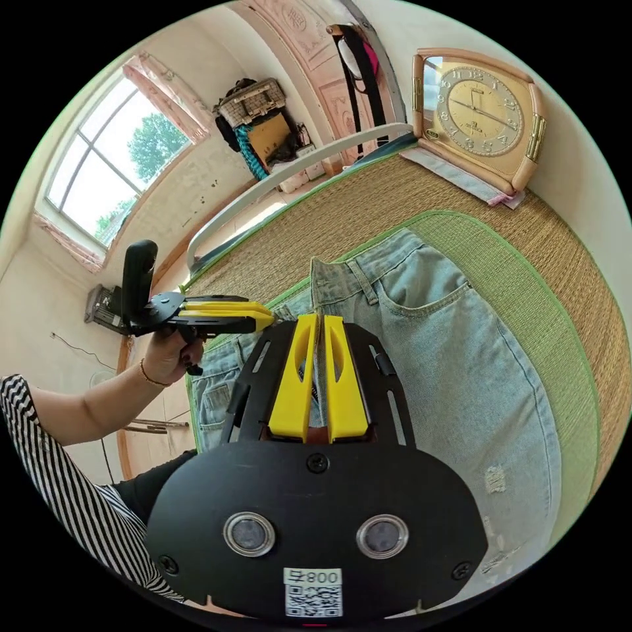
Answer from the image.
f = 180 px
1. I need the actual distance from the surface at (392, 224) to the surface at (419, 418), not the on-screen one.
About 284 mm.
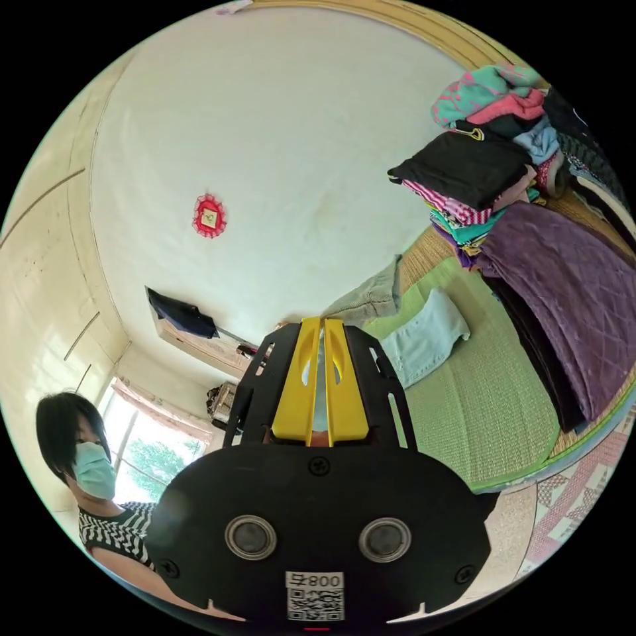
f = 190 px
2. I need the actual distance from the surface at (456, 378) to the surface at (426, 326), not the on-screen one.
About 193 mm.
